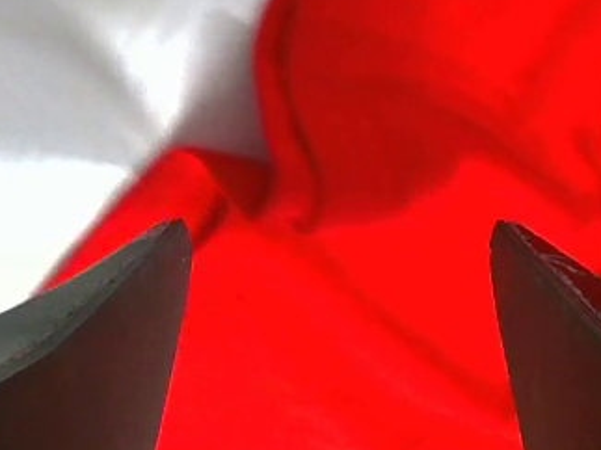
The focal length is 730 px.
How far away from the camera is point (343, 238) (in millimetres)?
195

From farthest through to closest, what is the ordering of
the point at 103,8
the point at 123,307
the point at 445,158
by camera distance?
the point at 445,158 > the point at 103,8 > the point at 123,307

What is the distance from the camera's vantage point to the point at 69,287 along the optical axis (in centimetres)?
10.9

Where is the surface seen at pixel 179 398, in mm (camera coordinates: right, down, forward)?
(-34, 50, 218)

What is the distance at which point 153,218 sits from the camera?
0.171 meters

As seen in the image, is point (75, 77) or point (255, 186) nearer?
point (75, 77)

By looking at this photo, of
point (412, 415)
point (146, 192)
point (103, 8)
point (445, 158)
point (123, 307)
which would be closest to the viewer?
point (123, 307)

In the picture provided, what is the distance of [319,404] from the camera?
24.3 centimetres

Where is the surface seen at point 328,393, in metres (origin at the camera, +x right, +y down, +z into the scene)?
(0.009, 0.053, 0.240)

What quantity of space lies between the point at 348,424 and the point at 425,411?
0.030 metres

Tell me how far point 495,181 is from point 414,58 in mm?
52

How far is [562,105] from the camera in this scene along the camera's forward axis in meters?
0.189

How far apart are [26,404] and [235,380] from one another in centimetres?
14.2

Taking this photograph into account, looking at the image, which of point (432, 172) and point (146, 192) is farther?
point (432, 172)

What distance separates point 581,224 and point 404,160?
0.075 m

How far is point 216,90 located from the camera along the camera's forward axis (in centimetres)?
15.2

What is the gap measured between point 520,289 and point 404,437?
0.161 metres

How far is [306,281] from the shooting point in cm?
20.1

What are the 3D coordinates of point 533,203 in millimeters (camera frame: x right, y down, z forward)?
(68, -6, 210)

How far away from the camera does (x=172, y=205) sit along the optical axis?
0.556 ft

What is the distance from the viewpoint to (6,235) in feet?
0.530

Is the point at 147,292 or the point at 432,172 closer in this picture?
the point at 147,292

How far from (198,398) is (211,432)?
2.0cm
